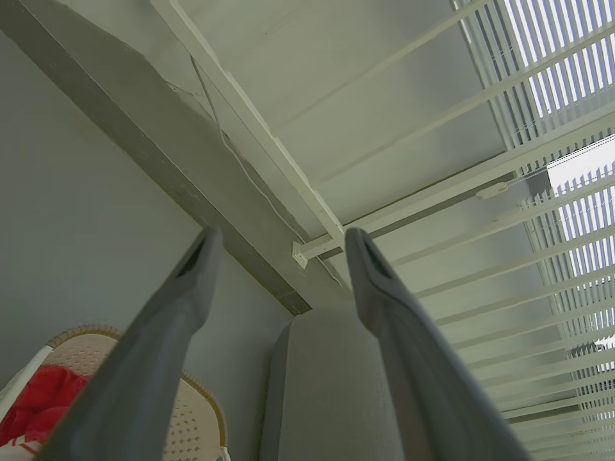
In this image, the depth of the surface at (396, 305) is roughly 76 millimetres.
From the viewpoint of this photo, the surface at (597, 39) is 666 millimetres away.
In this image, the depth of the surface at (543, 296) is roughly 1158 millimetres.
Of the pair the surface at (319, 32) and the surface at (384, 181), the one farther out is the surface at (384, 181).
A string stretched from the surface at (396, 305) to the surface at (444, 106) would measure 1039 millimetres.
